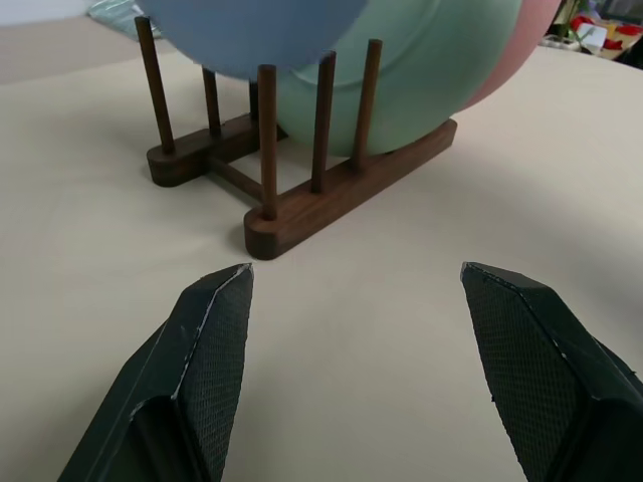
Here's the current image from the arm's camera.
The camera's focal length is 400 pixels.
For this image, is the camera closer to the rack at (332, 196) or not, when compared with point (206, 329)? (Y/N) N
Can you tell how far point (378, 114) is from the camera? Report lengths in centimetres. The depth is 23cm.
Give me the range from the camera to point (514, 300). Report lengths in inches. I'd estimate 3in.
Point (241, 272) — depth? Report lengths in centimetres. Roughly 9cm from the viewpoint.
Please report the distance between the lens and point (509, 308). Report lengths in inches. Somewhere near 3in.
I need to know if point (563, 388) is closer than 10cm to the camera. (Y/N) Y
